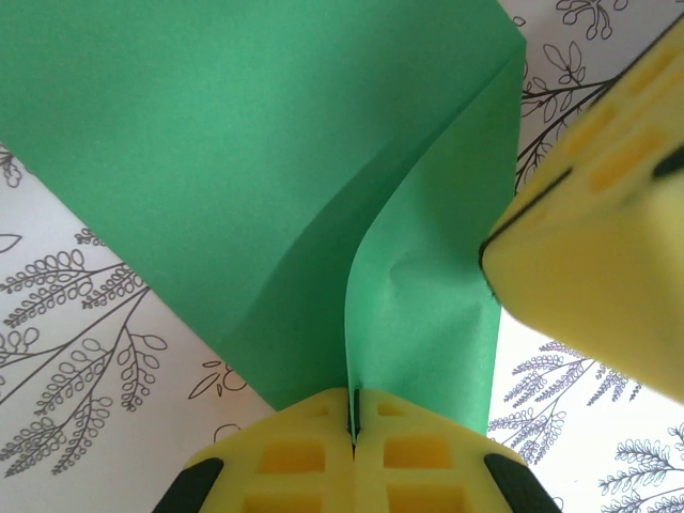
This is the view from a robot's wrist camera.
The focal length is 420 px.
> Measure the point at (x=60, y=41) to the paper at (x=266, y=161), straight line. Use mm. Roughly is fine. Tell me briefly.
It comes to 42 mm.
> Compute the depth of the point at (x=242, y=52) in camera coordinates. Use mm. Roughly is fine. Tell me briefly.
I'd say 81 mm.
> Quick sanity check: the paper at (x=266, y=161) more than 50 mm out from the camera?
Yes
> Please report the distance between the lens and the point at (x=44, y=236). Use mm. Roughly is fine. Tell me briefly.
I'd say 77 mm.
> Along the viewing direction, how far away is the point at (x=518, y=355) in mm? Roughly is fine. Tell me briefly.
Estimated at 104 mm.
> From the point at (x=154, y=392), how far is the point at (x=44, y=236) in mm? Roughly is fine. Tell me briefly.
They're about 37 mm apart.
